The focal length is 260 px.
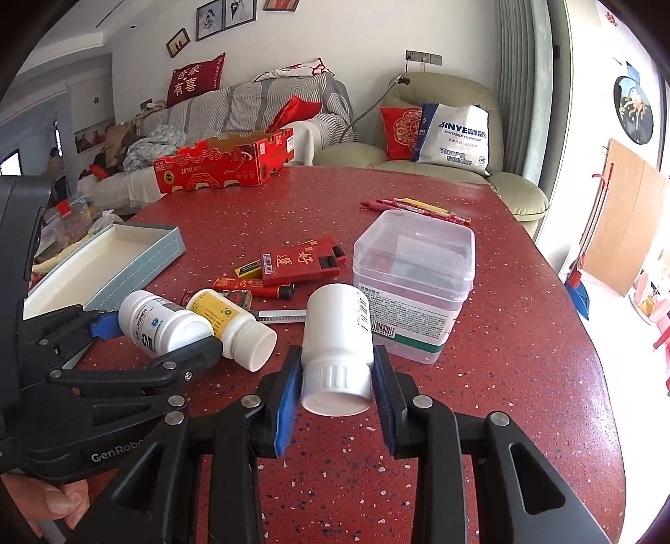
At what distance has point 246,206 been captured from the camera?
1.280 feet

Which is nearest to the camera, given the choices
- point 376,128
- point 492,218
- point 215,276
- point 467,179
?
point 215,276

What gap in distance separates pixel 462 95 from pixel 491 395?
161.3 centimetres

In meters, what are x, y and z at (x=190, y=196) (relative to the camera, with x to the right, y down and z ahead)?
(-0.311, -0.191, 0.459)

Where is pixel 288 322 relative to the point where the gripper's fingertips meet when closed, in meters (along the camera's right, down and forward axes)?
(-0.040, -0.008, 0.070)

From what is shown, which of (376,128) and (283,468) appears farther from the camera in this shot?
(376,128)

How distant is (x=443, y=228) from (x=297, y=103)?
1.219 meters

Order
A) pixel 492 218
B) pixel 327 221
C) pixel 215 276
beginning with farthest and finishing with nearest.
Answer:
pixel 492 218, pixel 327 221, pixel 215 276

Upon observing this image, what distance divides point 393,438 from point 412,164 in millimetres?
1093

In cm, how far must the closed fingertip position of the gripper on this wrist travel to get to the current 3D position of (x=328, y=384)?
3.9

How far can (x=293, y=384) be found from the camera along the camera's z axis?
0.300 ft

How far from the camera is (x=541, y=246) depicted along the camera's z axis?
42.81 inches

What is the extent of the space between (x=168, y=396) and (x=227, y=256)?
218mm

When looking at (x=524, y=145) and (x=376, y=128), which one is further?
(x=376, y=128)

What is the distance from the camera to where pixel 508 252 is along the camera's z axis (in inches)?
11.21

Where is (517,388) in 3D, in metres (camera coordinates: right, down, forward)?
(0.131, 0.075, 0.145)

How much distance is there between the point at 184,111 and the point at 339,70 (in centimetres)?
132.5

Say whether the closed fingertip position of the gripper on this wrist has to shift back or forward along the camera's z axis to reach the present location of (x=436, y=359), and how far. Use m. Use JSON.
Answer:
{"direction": "forward", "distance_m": 0.035}

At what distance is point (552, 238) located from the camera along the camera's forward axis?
104.5 centimetres

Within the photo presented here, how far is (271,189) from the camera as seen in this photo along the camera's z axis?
0.452m

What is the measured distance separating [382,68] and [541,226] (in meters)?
1.456

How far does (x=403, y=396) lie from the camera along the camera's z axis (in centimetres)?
8.1

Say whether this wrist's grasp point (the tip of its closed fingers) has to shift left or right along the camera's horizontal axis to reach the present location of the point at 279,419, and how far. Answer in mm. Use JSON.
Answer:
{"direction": "left", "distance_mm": 19}

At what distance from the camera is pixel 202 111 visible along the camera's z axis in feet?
4.930

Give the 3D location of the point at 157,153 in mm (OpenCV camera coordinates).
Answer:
(-1295, -957, 1338)

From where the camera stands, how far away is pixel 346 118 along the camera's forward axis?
141.7cm

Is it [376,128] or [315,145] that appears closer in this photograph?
[315,145]
